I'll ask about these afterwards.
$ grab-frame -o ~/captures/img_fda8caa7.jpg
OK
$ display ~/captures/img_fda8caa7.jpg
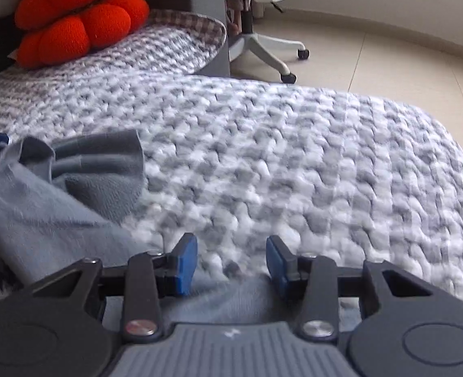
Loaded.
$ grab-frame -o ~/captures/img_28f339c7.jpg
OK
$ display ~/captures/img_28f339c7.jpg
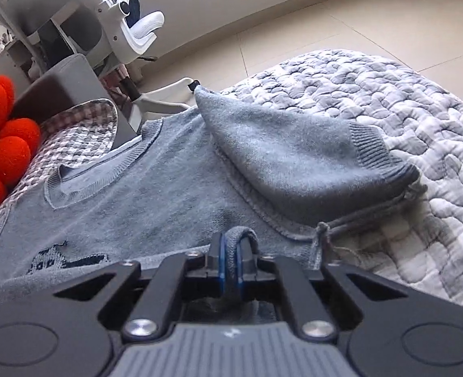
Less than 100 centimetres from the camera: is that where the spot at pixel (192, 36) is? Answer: No.
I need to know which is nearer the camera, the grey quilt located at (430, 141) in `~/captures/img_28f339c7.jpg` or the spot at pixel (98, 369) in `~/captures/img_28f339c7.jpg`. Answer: The spot at pixel (98, 369) in `~/captures/img_28f339c7.jpg`.
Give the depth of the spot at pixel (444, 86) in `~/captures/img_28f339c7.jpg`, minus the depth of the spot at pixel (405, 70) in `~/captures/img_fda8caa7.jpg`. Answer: -53.0 centimetres.
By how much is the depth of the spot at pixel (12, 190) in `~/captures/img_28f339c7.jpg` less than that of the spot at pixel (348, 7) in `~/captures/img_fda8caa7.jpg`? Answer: 111.2 centimetres.
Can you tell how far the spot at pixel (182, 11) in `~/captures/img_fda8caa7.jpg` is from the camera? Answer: 67.1 centimetres.
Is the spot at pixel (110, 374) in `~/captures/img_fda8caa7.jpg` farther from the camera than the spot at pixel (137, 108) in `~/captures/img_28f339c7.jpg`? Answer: No.
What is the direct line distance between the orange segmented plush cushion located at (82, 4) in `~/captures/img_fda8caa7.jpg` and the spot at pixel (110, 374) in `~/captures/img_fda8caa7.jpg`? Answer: 72.3 centimetres.
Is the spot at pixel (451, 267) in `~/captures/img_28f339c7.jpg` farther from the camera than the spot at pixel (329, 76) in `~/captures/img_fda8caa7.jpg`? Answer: No.
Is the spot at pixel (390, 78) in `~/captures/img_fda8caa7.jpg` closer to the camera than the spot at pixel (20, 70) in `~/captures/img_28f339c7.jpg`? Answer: No.
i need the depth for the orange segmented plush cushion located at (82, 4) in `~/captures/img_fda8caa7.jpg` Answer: 52.3 centimetres.
